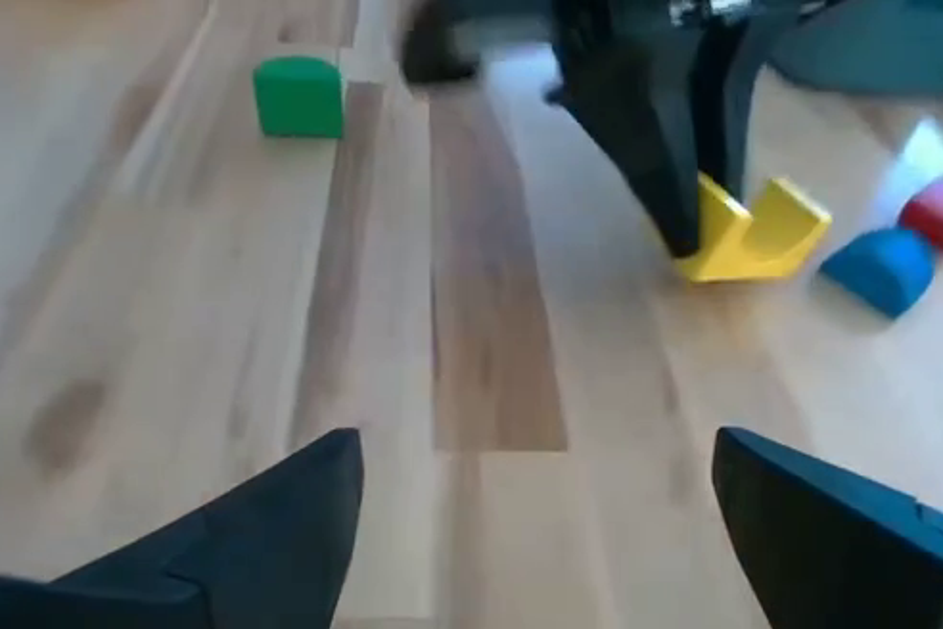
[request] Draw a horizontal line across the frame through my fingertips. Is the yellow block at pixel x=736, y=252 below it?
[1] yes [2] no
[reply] [2]
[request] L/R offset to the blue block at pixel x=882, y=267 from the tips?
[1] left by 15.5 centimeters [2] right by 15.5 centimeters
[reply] [2]
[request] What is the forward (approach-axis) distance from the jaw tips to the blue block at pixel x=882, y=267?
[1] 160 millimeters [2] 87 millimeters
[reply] [1]
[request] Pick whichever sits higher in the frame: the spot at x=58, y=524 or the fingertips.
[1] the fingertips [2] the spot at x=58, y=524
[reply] [1]
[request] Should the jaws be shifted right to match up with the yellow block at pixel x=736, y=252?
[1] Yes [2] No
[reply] [1]
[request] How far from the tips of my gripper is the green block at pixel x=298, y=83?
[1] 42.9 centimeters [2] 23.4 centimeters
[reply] [2]
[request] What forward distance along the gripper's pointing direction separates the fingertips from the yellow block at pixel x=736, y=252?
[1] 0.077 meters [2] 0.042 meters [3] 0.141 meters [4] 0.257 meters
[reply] [3]
